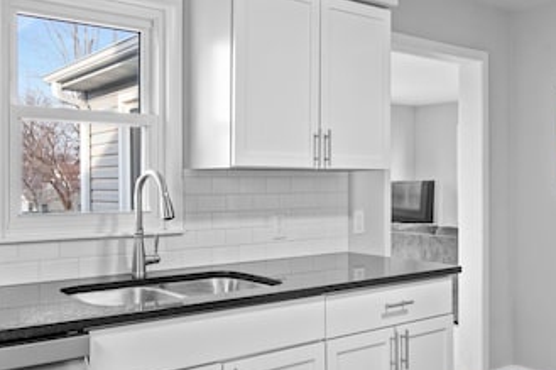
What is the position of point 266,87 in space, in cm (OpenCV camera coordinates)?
(-6, -41, 272)

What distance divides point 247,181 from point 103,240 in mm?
824

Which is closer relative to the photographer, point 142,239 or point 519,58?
point 142,239

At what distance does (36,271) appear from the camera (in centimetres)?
234

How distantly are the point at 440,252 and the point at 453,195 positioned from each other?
416 centimetres

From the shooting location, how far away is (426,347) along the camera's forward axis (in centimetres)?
289

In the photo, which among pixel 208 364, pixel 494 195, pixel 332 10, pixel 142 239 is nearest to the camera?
pixel 208 364

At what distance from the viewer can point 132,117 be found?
2718 mm

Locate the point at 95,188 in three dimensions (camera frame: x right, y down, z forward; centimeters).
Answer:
(-78, 1, 263)

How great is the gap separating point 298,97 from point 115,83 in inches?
31.4

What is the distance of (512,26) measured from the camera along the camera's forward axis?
15.3 feet

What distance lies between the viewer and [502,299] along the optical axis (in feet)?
15.0

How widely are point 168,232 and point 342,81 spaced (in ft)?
3.49

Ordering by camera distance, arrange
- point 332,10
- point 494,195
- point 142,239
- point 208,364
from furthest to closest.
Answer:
point 494,195
point 332,10
point 142,239
point 208,364

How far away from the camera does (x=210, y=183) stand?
2931 millimetres

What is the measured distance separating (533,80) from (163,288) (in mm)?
3161

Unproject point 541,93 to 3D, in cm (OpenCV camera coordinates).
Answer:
(173, -60, 451)

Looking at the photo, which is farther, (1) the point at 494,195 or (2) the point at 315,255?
(1) the point at 494,195

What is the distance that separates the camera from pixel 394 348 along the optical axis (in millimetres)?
2722

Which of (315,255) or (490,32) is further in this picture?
(490,32)

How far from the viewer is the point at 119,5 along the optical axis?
8.76 ft

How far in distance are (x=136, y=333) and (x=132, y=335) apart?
0.01 meters

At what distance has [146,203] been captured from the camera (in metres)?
2.75
